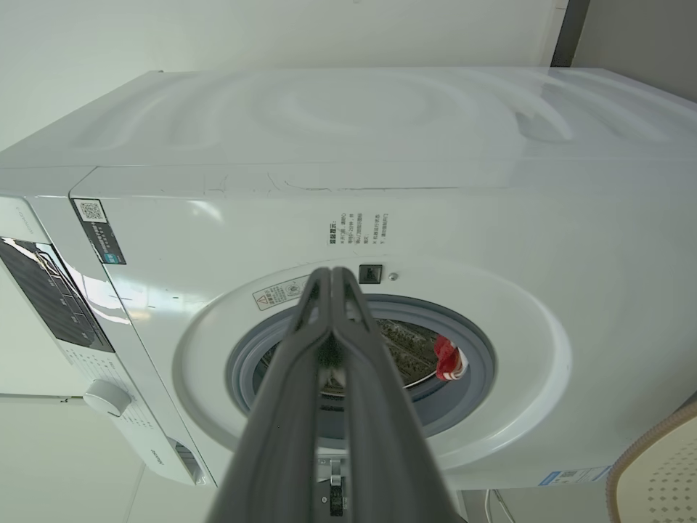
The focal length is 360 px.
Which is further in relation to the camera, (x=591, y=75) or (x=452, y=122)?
(x=591, y=75)

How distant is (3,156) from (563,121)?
23.42 inches

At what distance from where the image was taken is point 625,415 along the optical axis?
51.5 centimetres

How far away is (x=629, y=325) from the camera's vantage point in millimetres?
389

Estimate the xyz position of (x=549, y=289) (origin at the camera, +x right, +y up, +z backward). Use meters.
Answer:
(0.189, -0.026, -0.348)

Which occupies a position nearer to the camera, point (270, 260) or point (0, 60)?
point (270, 260)

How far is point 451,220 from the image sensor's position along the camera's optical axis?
0.29 metres

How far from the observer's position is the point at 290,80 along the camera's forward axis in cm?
59.4

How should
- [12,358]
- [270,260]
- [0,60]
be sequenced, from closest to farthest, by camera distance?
1. [270,260]
2. [0,60]
3. [12,358]

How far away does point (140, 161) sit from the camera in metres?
0.31

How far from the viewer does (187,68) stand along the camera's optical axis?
0.73 metres

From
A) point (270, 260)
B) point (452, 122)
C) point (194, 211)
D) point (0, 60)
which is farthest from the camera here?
point (0, 60)

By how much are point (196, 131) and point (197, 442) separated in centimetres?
44.4

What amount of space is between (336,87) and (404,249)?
36.4 centimetres

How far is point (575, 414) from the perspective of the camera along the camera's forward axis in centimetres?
50.0

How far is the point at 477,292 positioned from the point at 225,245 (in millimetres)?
251

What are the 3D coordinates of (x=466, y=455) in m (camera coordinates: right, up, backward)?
(0.188, -0.311, -0.585)

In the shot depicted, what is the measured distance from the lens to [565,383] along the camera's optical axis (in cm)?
45.0

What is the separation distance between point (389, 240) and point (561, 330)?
229 millimetres

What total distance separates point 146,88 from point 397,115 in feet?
1.30

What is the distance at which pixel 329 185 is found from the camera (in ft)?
0.91

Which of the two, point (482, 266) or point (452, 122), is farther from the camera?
point (452, 122)

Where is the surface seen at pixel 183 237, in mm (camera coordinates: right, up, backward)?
(-138, 20, -292)
